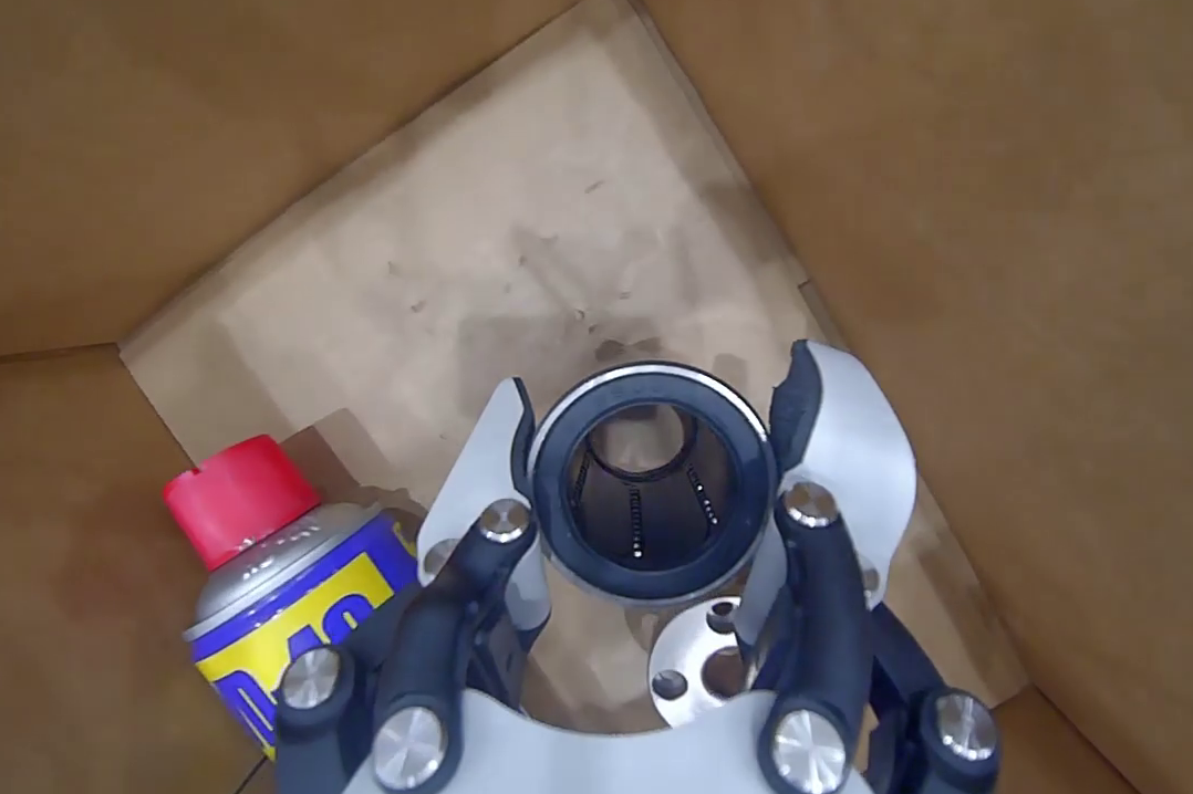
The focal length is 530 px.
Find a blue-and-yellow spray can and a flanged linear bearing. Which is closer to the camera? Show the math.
Blue-and-yellow spray can: pixel (294, 587), depth ≈ 12.9 cm
Flanged linear bearing: pixel (655, 565), depth ≈ 10.5 cm
Compare the depths: 10.5 < 12.9
Answer: flanged linear bearing
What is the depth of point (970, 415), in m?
0.120
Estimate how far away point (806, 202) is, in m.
0.137
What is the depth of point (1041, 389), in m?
0.088
